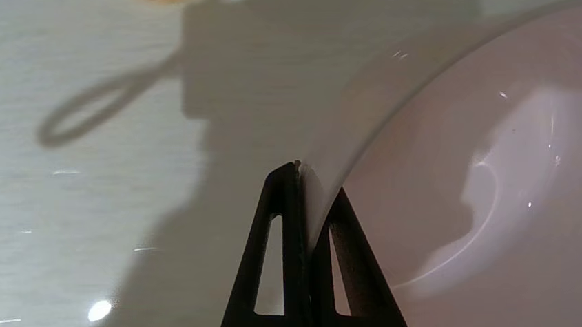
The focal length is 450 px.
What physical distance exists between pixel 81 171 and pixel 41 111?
3.9 cm

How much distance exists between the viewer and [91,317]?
0.824 ft

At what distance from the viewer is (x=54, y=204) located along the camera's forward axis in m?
0.24

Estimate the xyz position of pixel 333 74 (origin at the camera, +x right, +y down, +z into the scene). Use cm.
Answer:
(2.6, -5.6, 29.1)

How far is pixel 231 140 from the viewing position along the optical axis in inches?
10.77

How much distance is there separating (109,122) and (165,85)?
0.129 ft

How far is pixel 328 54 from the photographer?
29.1 cm

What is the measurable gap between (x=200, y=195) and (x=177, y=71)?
0.244ft

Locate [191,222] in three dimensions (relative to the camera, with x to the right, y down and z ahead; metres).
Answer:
(-0.061, 0.036, 0.266)

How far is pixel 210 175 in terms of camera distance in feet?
0.88

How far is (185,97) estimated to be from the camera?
0.27 m

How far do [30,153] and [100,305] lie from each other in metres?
0.10

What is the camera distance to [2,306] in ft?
0.78

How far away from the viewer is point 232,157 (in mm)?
274

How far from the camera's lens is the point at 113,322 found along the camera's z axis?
255 mm

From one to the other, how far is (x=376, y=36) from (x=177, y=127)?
14.0 cm

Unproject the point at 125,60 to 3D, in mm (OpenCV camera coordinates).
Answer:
(-95, -59, 255)

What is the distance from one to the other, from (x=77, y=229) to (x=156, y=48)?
115mm
